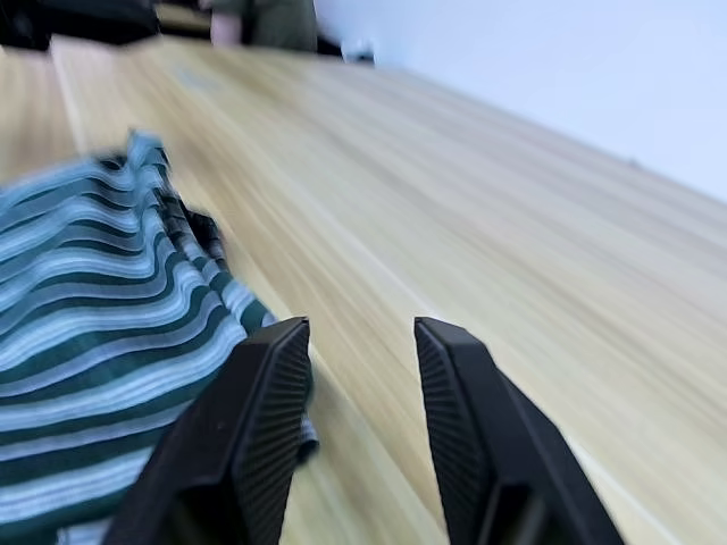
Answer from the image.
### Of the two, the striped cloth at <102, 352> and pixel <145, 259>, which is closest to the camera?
The striped cloth at <102, 352> is closer.

